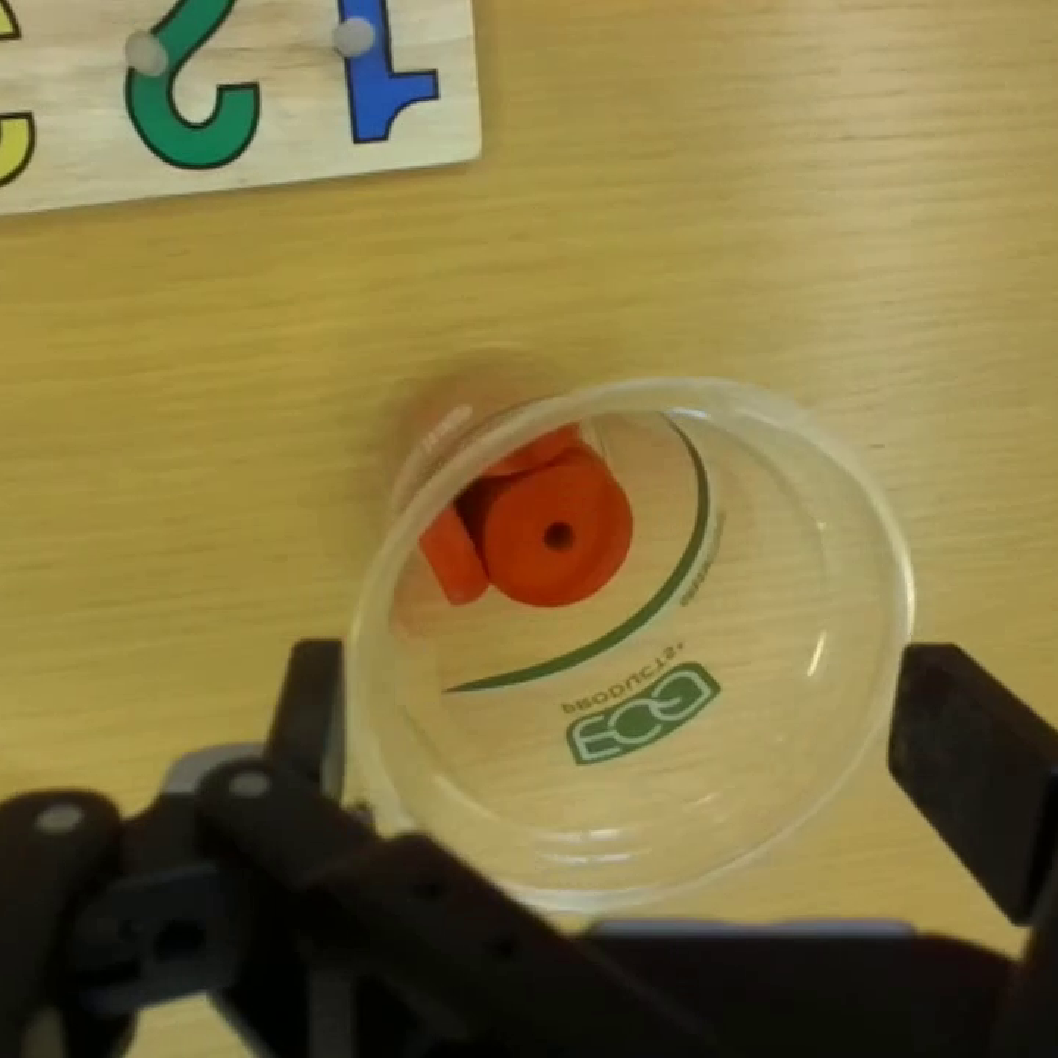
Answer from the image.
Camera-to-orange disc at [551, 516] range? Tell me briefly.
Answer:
The camera is 24.6 cm from the orange disc at [551, 516].
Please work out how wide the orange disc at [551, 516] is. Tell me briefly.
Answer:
Close to 3.6 cm.
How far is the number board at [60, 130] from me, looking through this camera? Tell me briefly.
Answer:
About 22.0 cm from the camera.
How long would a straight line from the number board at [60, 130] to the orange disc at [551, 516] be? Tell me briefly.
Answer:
Best guess: 13.2 cm.
